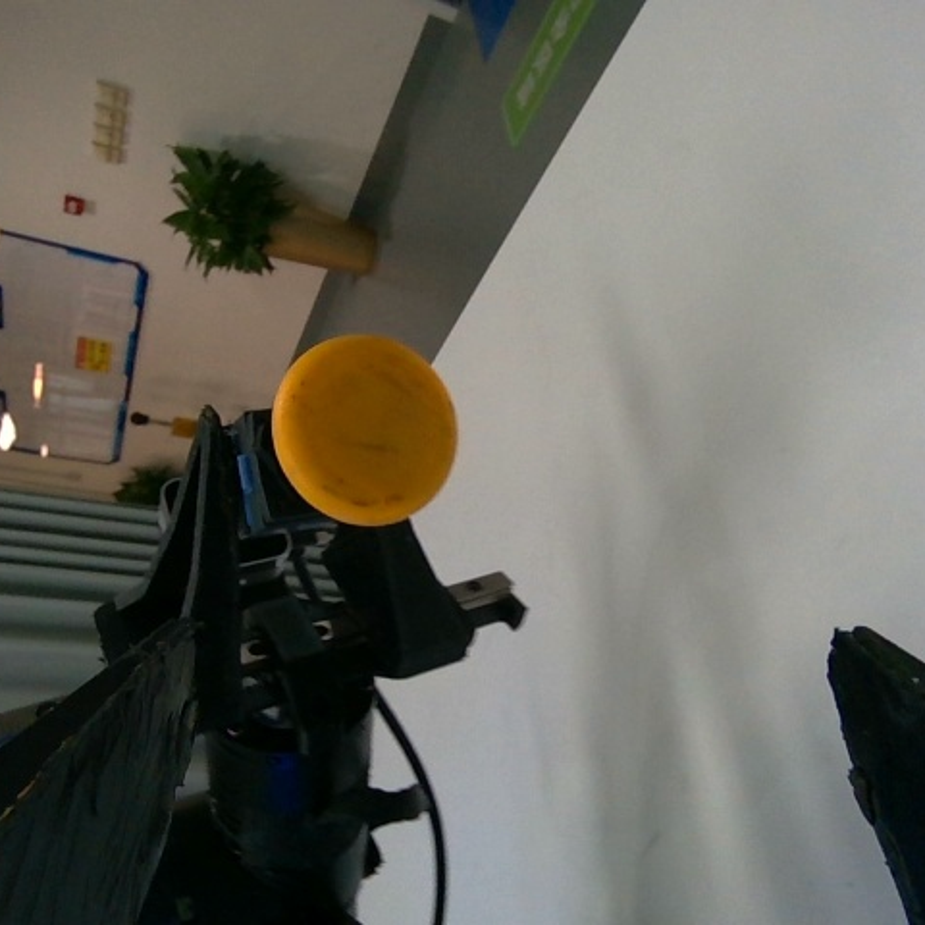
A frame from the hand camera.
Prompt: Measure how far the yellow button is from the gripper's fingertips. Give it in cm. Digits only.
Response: 8.0

